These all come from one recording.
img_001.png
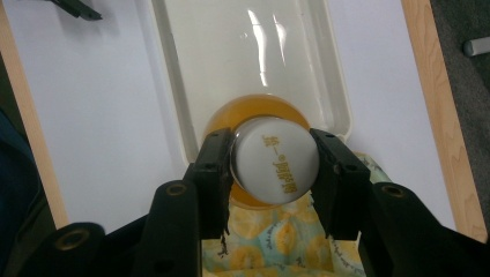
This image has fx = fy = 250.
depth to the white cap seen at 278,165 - 9.1 cm
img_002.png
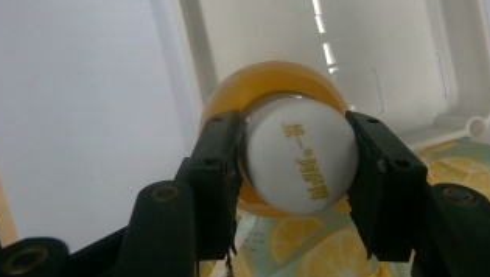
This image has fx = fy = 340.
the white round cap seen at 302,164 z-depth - 9.1 cm
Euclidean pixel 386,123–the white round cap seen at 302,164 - 19.3 cm
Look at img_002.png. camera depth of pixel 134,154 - 24.6 cm
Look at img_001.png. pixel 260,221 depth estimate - 23.6 cm
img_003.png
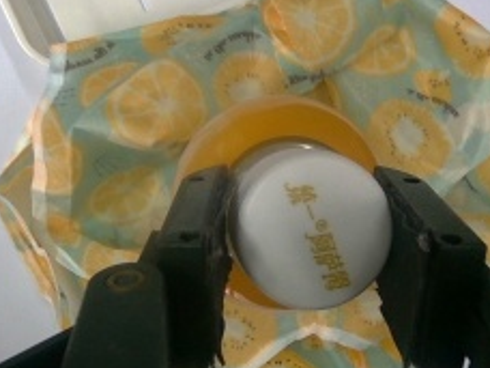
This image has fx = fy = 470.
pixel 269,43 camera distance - 24.5 cm
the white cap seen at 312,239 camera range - 9.1 cm
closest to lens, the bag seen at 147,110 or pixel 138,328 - Pixel 138,328
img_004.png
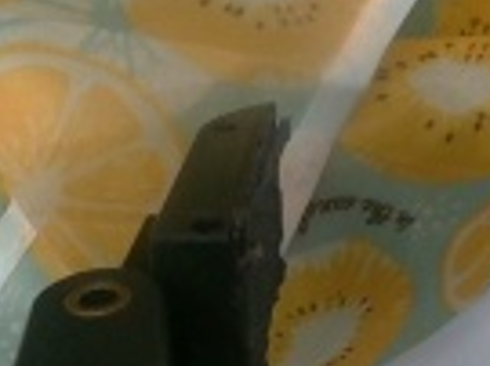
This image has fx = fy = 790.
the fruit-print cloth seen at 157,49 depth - 13.3 cm
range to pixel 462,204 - 16.1 cm
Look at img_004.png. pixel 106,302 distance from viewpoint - 7.5 cm
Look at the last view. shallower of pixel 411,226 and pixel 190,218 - Pixel 190,218
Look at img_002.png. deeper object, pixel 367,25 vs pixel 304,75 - Pixel 367,25
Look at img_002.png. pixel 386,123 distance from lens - 25.8 cm
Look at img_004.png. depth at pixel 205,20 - 14.0 cm
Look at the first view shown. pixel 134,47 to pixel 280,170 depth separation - 20.7 cm
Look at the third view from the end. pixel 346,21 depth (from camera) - 24.7 cm
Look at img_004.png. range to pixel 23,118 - 13.0 cm
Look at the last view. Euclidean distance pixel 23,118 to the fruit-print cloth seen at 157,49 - 2.4 cm
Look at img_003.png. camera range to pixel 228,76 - 24.5 cm
